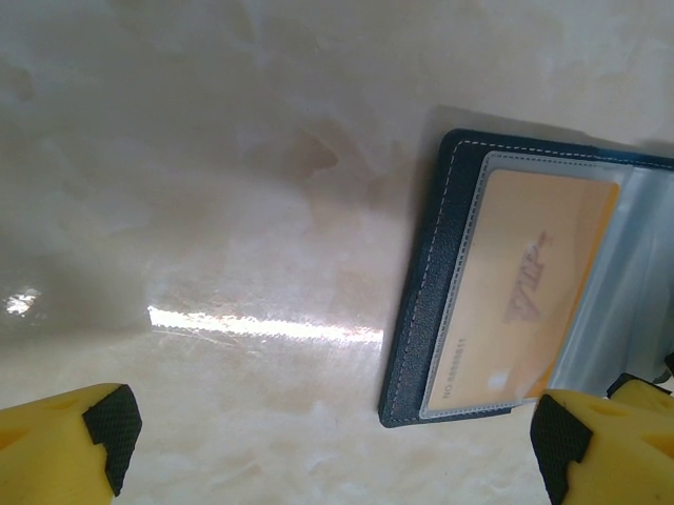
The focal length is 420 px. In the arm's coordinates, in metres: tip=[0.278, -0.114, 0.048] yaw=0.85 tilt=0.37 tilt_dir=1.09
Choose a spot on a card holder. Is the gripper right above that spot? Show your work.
Card holder: at (539, 284)
Spot straight below the gripper: (290, 328)
Offset right in the image ≈ 0.086 m
Offset up in the image ≈ 0.005 m
Image right, in the arm's axes = (cos(yaw), sin(yaw)) = (cos(0.85), sin(0.85)) = (0.660, 0.751)
Image up, in the arm's axes = (-sin(yaw), cos(yaw)) = (-0.751, 0.660)
Move = offset right × image right + offset up × image up = 0.086 × (0.660, 0.751) + 0.005 × (-0.751, 0.660) = (0.053, 0.068) m
New position = tip + move = (0.278, -0.114) + (0.053, 0.068) = (0.331, -0.046) m
Distance to move = √(0.053² + 0.068²) = 0.086 m
Lined up (within 0.02 m)? 0.086 ≥ 0.02, so no
